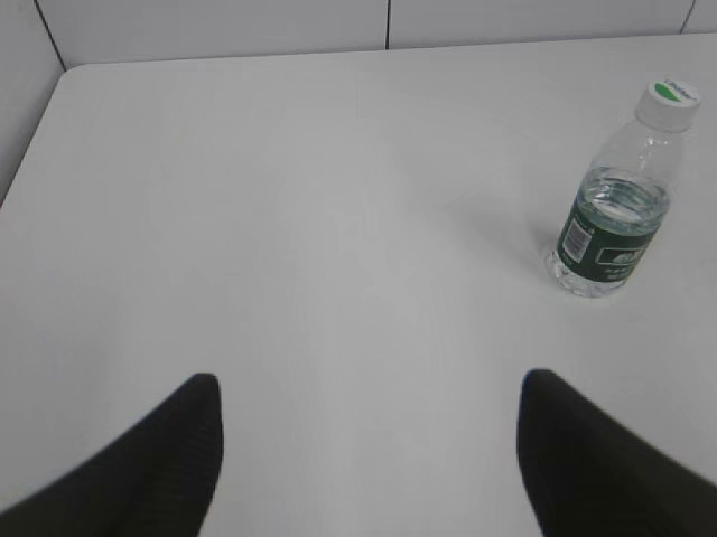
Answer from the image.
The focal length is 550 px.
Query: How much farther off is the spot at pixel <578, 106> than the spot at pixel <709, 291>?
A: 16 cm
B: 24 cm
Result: A: 16 cm
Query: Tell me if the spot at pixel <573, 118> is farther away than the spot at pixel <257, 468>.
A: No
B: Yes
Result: B: Yes
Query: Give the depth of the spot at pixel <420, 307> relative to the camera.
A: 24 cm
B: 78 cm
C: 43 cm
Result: C: 43 cm
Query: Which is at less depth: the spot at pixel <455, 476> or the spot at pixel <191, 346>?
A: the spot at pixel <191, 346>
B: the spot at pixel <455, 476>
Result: B: the spot at pixel <455, 476>
